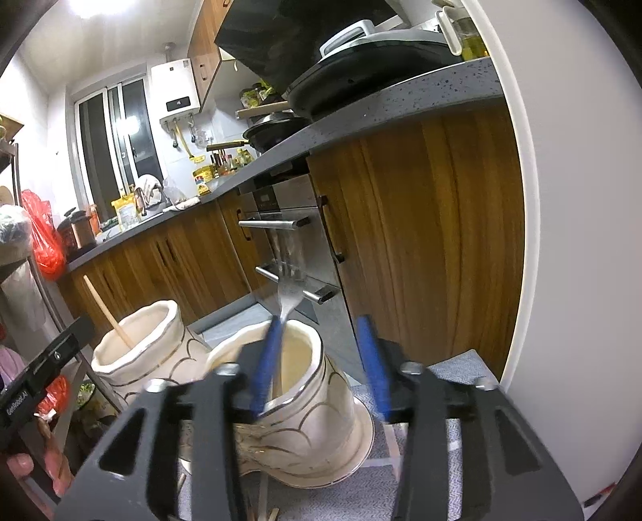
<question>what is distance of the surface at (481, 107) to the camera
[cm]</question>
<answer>18.3 cm</answer>
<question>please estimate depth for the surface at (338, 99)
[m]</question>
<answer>0.322 m</answer>
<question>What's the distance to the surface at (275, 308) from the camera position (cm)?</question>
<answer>130.6 cm</answer>
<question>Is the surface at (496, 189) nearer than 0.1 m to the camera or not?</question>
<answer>No</answer>
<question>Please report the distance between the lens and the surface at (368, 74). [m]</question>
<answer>0.262 m</answer>
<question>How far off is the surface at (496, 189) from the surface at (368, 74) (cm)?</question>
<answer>22.5 cm</answer>
